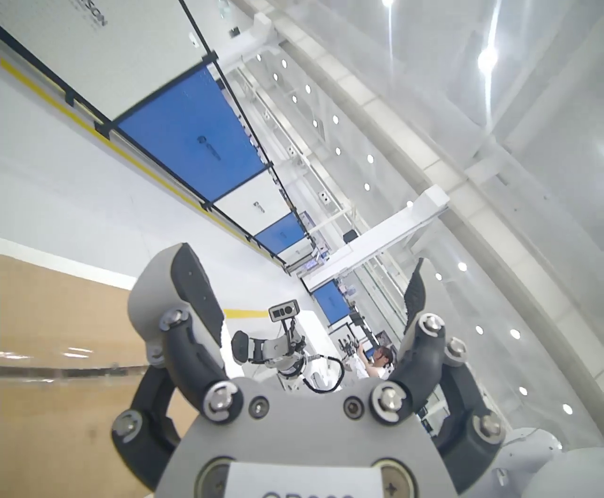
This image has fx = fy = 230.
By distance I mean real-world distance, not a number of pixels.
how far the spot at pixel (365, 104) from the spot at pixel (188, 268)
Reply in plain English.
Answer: Straight-line distance, the spot at pixel (365, 104) to the spot at pixel (188, 268): 637 cm.
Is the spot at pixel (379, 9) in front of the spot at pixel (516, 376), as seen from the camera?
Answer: Yes
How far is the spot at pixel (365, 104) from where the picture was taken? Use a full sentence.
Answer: The range from the camera to the spot at pixel (365, 104) is 525 cm.
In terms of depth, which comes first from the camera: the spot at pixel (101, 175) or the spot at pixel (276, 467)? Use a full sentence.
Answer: Between the spot at pixel (101, 175) and the spot at pixel (276, 467), the one closer to the camera is the spot at pixel (276, 467).
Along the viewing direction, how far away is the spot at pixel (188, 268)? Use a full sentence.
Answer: From the viewpoint of this photo, the spot at pixel (188, 268) is 10 cm away.
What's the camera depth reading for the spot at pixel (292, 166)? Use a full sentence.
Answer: The camera is separated from the spot at pixel (292, 166) by 726 cm.
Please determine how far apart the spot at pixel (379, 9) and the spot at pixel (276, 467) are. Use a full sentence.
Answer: The distance separating the spot at pixel (379, 9) and the spot at pixel (276, 467) is roughly 644 cm.
